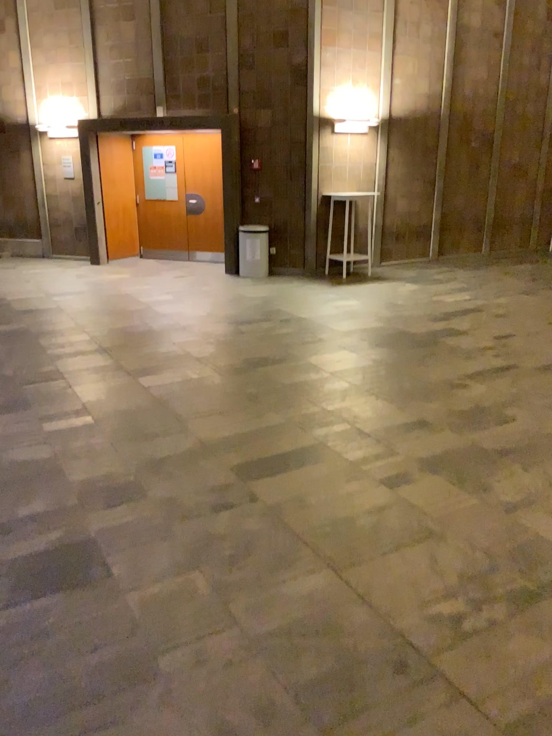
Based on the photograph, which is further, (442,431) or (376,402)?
(376,402)

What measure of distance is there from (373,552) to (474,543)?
1.42 feet

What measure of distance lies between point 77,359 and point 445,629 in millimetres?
3679

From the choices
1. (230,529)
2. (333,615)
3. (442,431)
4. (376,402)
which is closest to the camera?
(333,615)

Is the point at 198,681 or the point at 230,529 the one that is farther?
the point at 230,529

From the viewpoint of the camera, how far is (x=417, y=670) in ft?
6.25

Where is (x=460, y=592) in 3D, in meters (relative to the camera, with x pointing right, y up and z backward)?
(0.68, -0.86, -2.25)

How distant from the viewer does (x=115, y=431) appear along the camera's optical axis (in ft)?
11.8

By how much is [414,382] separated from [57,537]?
2718mm

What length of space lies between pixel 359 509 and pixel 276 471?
53cm

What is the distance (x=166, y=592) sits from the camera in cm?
225

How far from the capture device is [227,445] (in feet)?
11.3

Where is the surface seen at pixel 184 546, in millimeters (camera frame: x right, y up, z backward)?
(-375, -769, -2520)

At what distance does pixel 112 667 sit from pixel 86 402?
2.35 meters

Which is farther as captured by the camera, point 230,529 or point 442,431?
point 442,431

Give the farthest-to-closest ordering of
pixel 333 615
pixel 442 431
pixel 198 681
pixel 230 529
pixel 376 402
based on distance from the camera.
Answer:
pixel 376 402 → pixel 442 431 → pixel 230 529 → pixel 333 615 → pixel 198 681

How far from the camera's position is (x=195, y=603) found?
7.19ft

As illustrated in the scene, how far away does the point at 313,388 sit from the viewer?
432cm

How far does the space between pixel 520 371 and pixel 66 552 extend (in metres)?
3.48

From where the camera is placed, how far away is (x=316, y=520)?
8.88ft

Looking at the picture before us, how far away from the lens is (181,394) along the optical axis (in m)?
4.19

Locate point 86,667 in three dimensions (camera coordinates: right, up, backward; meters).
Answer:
(-0.59, -0.96, -1.91)

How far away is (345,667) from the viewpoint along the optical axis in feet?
6.29
